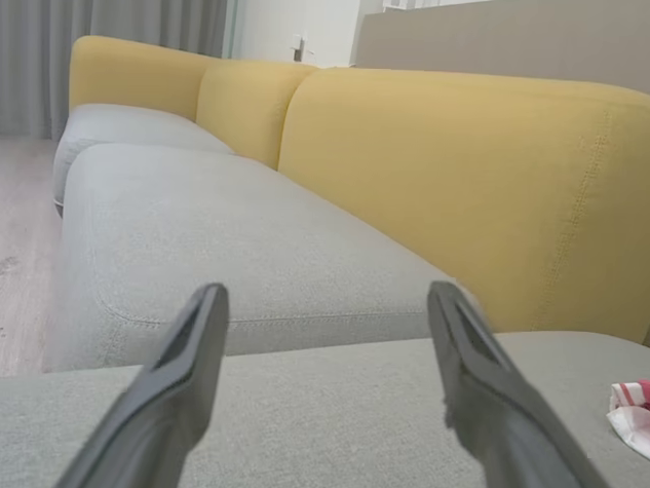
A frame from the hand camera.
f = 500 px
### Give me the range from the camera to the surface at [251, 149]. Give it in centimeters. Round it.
Around 180 centimeters.

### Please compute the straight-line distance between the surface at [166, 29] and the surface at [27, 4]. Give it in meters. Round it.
Around 0.81 meters.

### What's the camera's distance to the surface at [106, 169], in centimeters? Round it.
Around 109 centimeters.

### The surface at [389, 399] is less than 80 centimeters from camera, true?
Yes.

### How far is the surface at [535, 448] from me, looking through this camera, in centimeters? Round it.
Around 7 centimeters.

